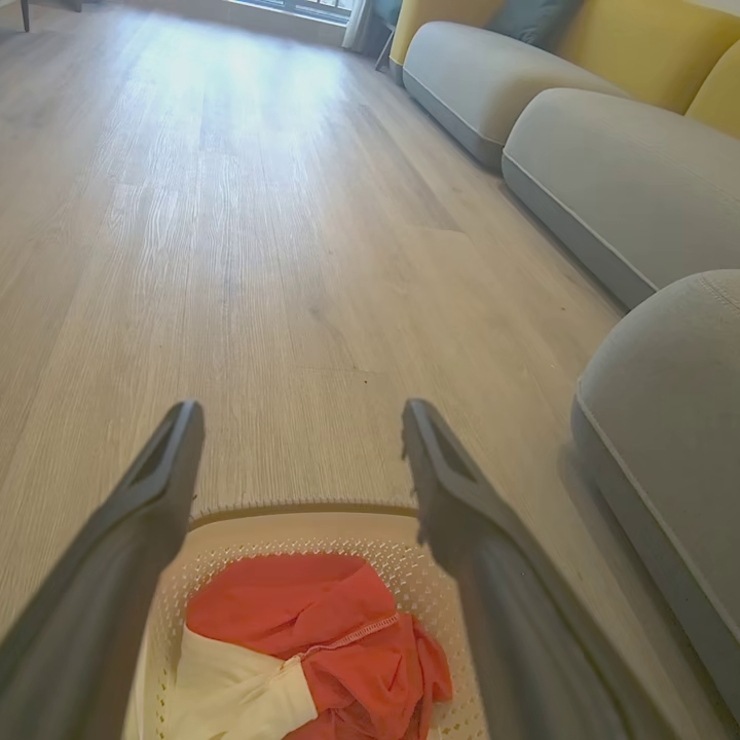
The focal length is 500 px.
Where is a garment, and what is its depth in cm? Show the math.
Position in the image: (300, 607)
Endpoints: (191, 646), (439, 646)
Size in pixels = 439 − 191 = 248 px
Actual size ≈ 23.2 cm
Depth = focal length × actual size ÷ size in pixels = 500 × 23.2 ÷ 248 = 46.8 cm
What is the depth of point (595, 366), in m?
0.683
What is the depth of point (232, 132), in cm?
163.2
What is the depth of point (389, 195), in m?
1.475
